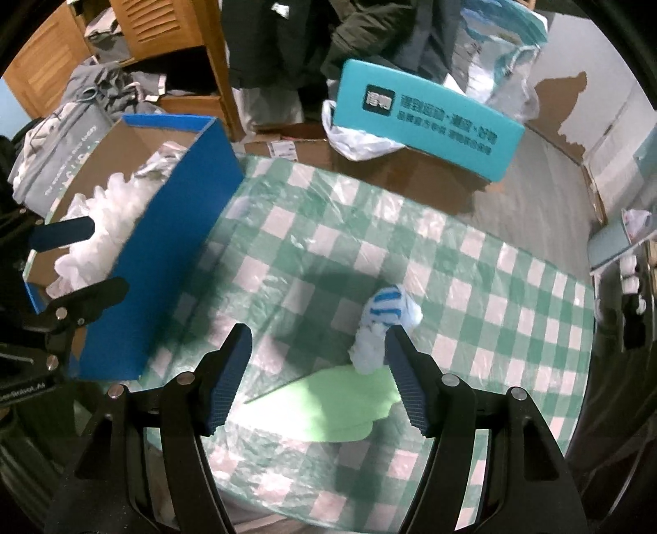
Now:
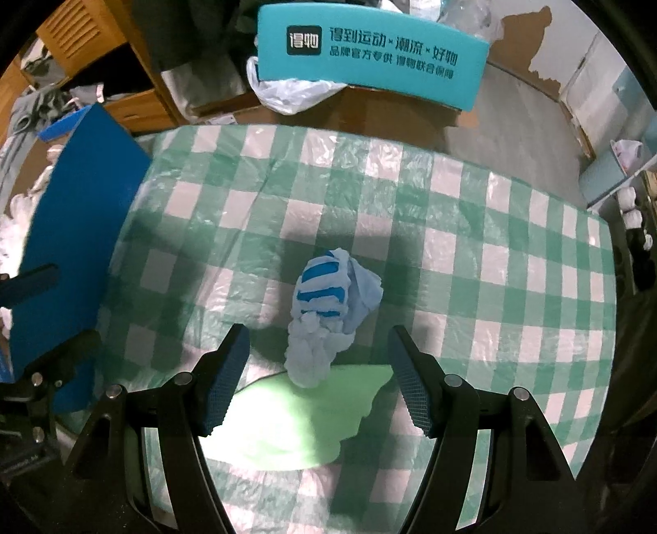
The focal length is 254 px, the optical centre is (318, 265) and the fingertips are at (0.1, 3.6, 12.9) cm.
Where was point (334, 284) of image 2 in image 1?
[396, 306]
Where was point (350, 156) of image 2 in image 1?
[410, 217]
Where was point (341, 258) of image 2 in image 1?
[401, 290]
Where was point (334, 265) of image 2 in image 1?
[397, 294]
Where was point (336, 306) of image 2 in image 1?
[395, 320]
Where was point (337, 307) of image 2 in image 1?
[396, 321]
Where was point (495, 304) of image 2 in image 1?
[492, 338]
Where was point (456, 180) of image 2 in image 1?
[479, 246]
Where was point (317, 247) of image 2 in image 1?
[379, 280]
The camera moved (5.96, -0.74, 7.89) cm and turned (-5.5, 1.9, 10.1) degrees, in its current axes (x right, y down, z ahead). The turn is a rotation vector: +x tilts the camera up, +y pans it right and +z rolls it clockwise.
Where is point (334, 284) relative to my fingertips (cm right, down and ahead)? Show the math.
In image 1: (396, 306)
Lens distortion: too large to triangulate
Depth ≈ 15.3 cm
Right of the camera = (x - centre x) * depth / focal length = (334 - 318) * 15.3 / 254 = 1.0 cm
Down from the camera = (y - centre y) * depth / focal length = (284 - 265) * 15.3 / 254 = 1.1 cm
From the fingertips = (right, down, depth) - fingertips = (1.0, 1.1, 15.3) - (0.1, 3.6, 12.9) = (0.9, -2.5, 2.4) cm
Is that point where the fingertips would close? no
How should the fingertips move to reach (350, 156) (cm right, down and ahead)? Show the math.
In image 1: (410, 217)
Lens distortion: too large to triangulate
Depth ≈ 20.8 cm
Right of the camera ≈ 2.9 cm
Down from the camera ≈ -9.6 cm
From the fingertips = (right, down, depth) - fingertips = (2.9, -9.6, 20.8) - (0.1, 3.6, 12.9) = (2.8, -13.2, 7.9) cm
Is that point where the fingertips would close? no
